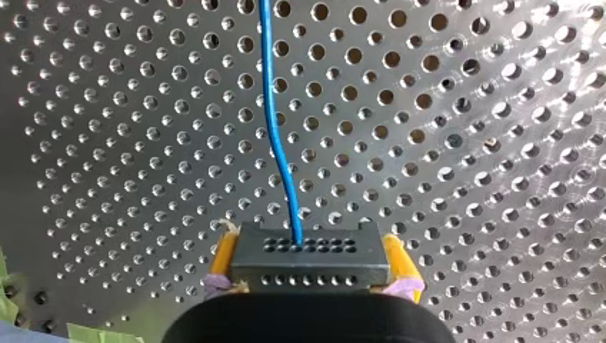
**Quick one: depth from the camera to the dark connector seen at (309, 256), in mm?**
Seen from the camera, the dark connector seen at (309, 256) lies at a depth of 114 mm.

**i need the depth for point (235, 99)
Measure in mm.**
Looking through the camera, point (235, 99) is about 244 mm away.

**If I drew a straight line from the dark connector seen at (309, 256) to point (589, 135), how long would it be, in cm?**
distance from the dark connector seen at (309, 256) to point (589, 135) is roughly 17.8 cm

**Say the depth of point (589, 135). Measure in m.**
The distance between the lens and point (589, 135) is 0.214 m.

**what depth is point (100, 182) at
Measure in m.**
Point (100, 182) sits 0.288 m from the camera.

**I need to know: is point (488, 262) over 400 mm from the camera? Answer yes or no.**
no

